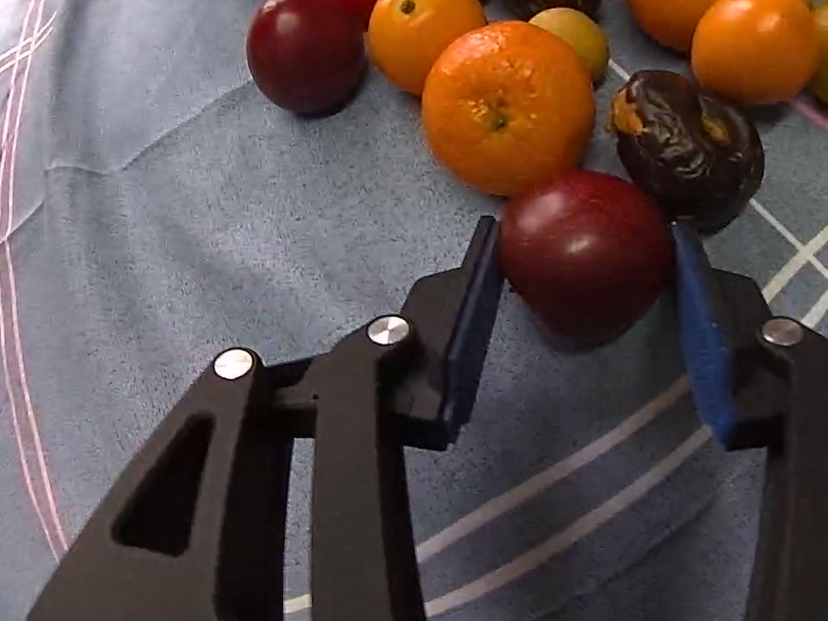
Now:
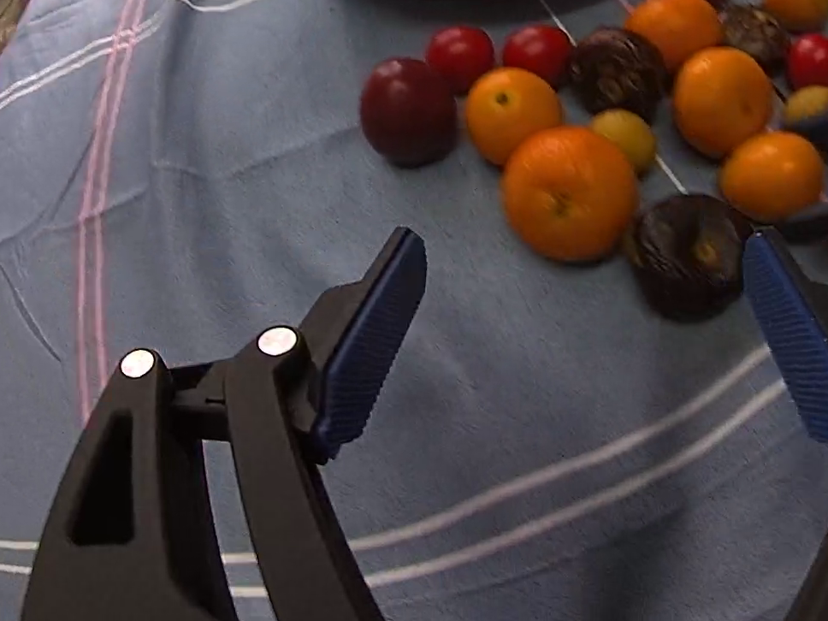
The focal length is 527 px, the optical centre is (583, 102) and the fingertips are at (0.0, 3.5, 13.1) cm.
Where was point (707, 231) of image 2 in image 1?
[708, 109]
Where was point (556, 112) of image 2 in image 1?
[479, 18]
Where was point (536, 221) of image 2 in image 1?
[467, 141]
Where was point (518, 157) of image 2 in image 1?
[437, 68]
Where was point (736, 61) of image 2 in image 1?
out of view
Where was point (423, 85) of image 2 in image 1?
[319, 16]
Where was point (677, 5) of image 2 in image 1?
out of view
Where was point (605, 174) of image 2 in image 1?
[550, 70]
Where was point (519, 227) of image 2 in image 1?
[446, 156]
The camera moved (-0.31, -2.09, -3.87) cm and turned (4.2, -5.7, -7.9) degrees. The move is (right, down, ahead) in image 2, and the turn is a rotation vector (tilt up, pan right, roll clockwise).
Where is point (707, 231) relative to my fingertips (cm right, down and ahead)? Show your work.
Same point in image 1: (708, 109)
Lens distortion: too large to triangulate
Depth ≈ 16.6 cm
Right of the camera ≈ 4.1 cm
Down from the camera ≈ 4.2 cm
From the fingertips = (right, down, depth) - fingertips = (4.1, 4.2, 16.6) - (0.0, 3.5, 13.1) = (4.1, 0.7, 3.5) cm
Between the fingers? no
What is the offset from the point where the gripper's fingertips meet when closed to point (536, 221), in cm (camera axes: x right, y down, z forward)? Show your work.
Same point in image 1: (467, 141)
Lens distortion: small
With the camera's turn undone = (467, 141) rotated by (-4.2, 5.7, 7.9) degrees = (513, 166)
Disparity in y = 166 - 221 = -55 px
Pixels from centre = 166 - 102 = 64 px
Depth = (focal length · move down - pixels from centre · move ahead) / disparity = (527 · (-2.09) - 64 · (-3.87)) / (-55) = (-1101.43 - (-247.68)) / (-55) = -853.75 / (-55) = 15.5 cm
Right of the camera = (x - centre x) · depth / focal length = (536 - 583) · 15.5 / 527 = -1.4 cm
Down from the camera = (y - centre y) · depth / focal length = (221 - 102) · 15.5 / 527 = 3.5 cm
From the fingertips = (right, down, depth) - fingertips = (-1.4, 3.5, 15.5) - (0.0, 3.5, 13.1) = (-1.4, 0.0, 2.4) cm
Between the fingers? no
